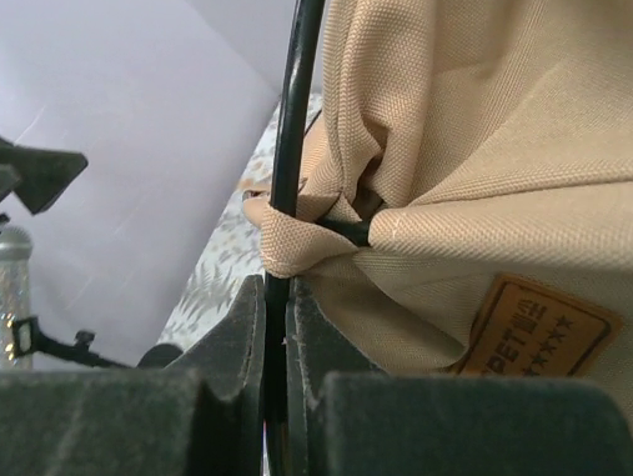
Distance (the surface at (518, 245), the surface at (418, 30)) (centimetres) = 6.4
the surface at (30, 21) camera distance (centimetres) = 59.9
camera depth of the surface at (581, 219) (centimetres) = 12.0
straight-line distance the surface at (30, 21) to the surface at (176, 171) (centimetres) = 29.2
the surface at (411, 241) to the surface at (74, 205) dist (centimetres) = 66.4
